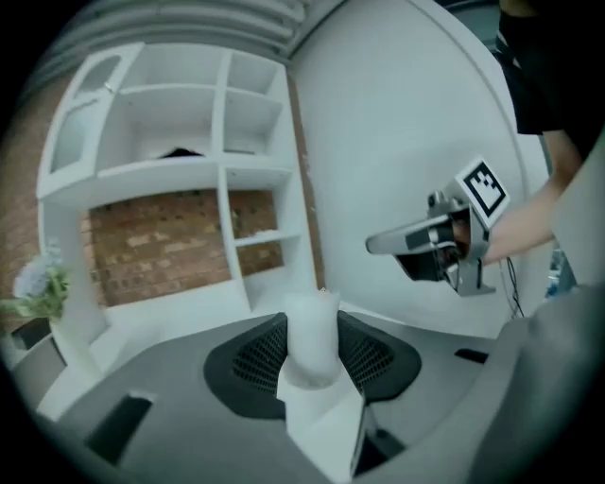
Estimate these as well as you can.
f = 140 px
point 375,257 camera distance:
65.5 centimeters
point 350,238 camera distance:
76.2 centimeters
point 278,169 camera distance:
47.4 centimeters
point 178,256 camera distance:
50.6 centimeters
point 326,176 camera distance:
80.9 centimeters
